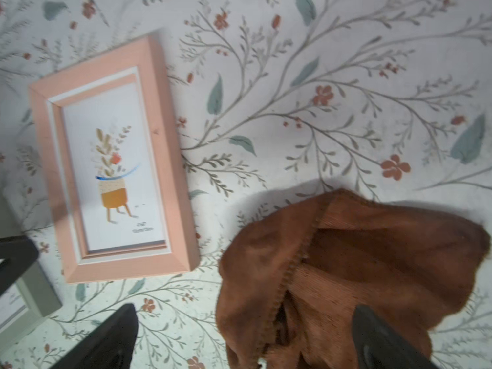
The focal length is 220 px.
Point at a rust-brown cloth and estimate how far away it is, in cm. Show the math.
Location: (342, 250)
Edge pixels: (220, 292), (470, 292)
Span in the image = 470 − 220 = 250 px
Real span ≈ 17.9 cm
Distance from the camera = focal length × real span ÷ span in the image = 220 × 17.9 ÷ 250 = 15.8 cm
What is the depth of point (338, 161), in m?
0.178
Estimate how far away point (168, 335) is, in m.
0.231
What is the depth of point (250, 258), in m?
0.170
